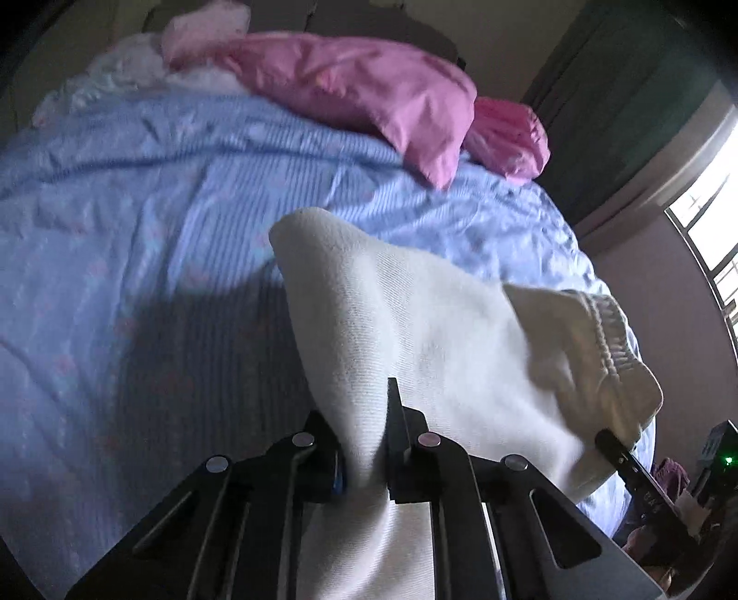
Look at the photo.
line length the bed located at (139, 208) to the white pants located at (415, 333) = 26.6 cm
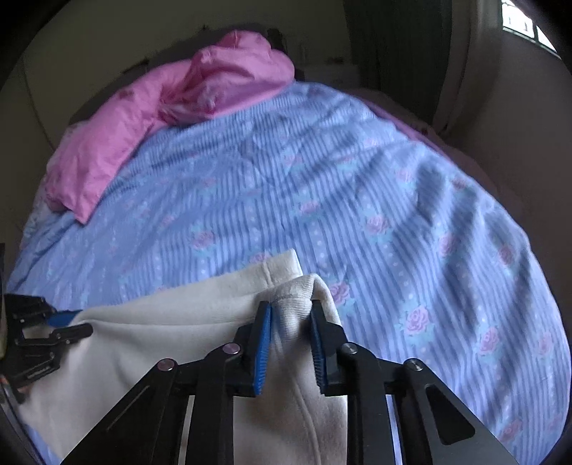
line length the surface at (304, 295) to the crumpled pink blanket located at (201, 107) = 41.6 cm
